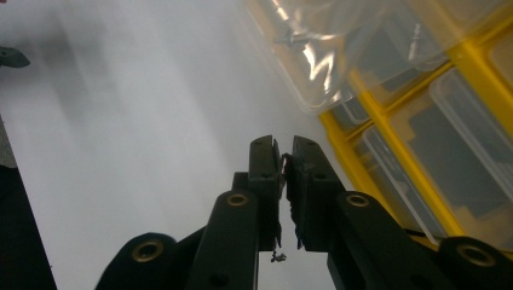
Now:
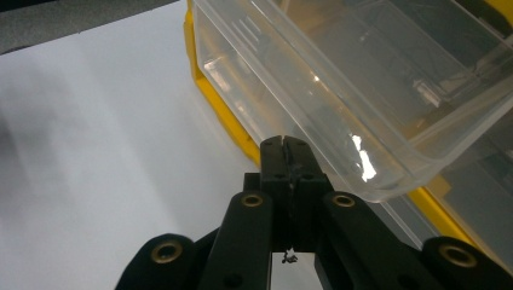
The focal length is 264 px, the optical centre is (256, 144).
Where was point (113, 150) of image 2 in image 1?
[158, 65]
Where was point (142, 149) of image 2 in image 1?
[185, 65]
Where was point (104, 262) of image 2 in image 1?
[151, 166]
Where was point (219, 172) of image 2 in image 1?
[260, 93]
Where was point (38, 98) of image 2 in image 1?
[90, 11]
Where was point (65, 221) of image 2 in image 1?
[118, 127]
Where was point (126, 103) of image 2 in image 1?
[171, 19]
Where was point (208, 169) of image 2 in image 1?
[250, 90]
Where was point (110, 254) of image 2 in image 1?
[156, 159]
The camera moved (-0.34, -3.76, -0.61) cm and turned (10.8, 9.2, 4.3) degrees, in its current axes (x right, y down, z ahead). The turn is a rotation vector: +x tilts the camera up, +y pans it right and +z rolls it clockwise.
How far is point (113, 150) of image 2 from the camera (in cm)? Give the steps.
Match in image 1: (158, 65)
Lens distortion: small
Corrected for the turn = (158, 65) rotated by (-10.8, -9.2, -4.3) degrees = (107, 122)
Parallax in y = 122 − 150 = -28 px
Pixels from centre = 122 − 144 = -22 px
Depth = (focal length × move down − pixels from centre × move ahead) ÷ parallax = (264 × (-3.76) − (-22) × (-0.61)) ÷ (-28) = (-992.64 − 13.42) ÷ (-28) = -1006.06 ÷ (-28) = 35.9 cm
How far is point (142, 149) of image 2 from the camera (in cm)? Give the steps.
Match in image 1: (185, 65)
Lens distortion: small
Corrected for the turn = (185, 65) rotated by (-10.8, -9.2, -4.3) degrees = (136, 121)
Parallax in y = 121 − 149 = -28 px
Pixels from centre = 121 − 144 = -23 px
Depth = (focal length × move down − pixels from centre × move ahead) ÷ parallax = (264 × (-3.76) − (-23) × (-0.61)) ÷ (-28) = (-992.64 − 14.03) ÷ (-28) = -1006.67 ÷ (-28) = 36.0 cm
